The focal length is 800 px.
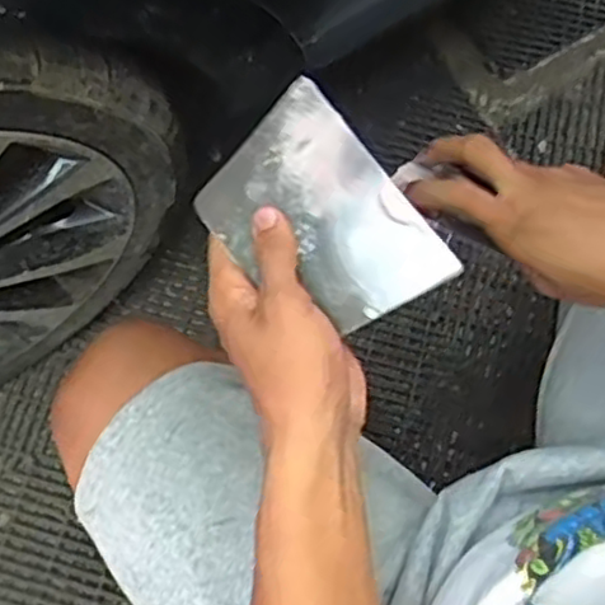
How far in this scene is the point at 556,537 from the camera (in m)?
0.481

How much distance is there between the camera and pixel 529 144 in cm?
106.6

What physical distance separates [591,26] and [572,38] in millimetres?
34

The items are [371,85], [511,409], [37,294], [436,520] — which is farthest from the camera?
[371,85]

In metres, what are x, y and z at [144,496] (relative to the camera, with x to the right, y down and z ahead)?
(-0.110, 0.133, 0.574)

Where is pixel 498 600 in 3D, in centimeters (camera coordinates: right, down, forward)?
(11.0, 16.4, 46.2)

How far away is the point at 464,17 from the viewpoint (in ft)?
3.514

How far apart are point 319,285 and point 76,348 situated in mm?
621

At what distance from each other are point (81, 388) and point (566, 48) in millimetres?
822

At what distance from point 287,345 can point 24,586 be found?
675 millimetres

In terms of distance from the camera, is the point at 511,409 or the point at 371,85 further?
the point at 371,85

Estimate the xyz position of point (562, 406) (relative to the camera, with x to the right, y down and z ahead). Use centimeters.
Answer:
(21.3, 8.3, 66.1)

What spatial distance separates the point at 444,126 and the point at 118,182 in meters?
0.526

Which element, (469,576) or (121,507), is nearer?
(469,576)

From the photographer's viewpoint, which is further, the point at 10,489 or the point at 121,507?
the point at 10,489

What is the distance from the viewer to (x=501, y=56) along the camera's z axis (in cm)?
107.0

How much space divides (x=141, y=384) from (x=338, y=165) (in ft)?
0.796

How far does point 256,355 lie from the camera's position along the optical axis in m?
0.423

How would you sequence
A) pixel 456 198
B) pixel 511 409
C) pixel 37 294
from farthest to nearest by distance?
pixel 511 409
pixel 37 294
pixel 456 198

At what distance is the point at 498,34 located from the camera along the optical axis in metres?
1.076

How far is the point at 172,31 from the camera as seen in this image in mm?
545

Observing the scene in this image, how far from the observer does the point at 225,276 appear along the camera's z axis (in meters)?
0.452

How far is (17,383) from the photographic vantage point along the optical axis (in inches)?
38.94
